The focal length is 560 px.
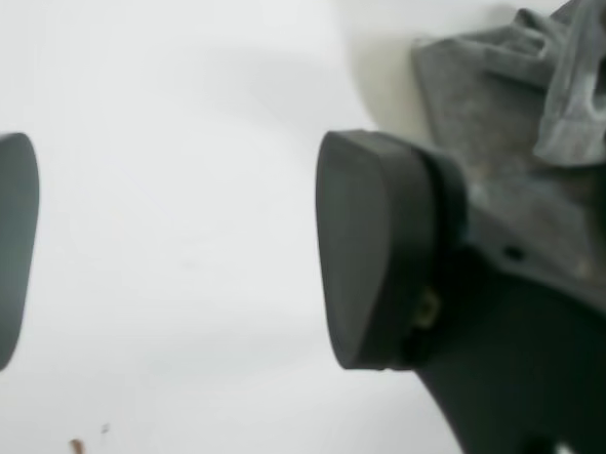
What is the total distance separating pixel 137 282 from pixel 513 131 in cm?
18.6

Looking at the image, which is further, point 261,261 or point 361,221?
point 261,261

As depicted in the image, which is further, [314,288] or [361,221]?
[314,288]

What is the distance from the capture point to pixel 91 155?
20.6cm

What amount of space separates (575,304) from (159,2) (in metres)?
0.218

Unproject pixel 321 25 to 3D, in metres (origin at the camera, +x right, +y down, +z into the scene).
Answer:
(0.008, -0.098, 0.271)

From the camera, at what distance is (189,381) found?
8.09 inches

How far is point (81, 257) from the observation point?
197mm

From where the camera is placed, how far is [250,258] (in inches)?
8.94

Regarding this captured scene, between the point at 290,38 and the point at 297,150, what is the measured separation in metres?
0.056

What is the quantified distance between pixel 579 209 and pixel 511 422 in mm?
227

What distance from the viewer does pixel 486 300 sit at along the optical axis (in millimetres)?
79

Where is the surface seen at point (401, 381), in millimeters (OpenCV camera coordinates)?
(39, 64, 247)

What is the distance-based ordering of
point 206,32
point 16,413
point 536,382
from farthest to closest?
point 206,32 → point 16,413 → point 536,382

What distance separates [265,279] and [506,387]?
0.154 m

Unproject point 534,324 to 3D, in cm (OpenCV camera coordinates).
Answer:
(2.7, 1.2, 7.5)

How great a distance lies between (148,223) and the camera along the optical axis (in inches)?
8.29

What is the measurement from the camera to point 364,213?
0.089 metres

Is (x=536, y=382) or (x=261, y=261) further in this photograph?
(x=261, y=261)

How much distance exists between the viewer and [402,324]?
0.086 meters

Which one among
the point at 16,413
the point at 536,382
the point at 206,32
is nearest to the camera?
the point at 536,382

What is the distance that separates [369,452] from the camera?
232 mm
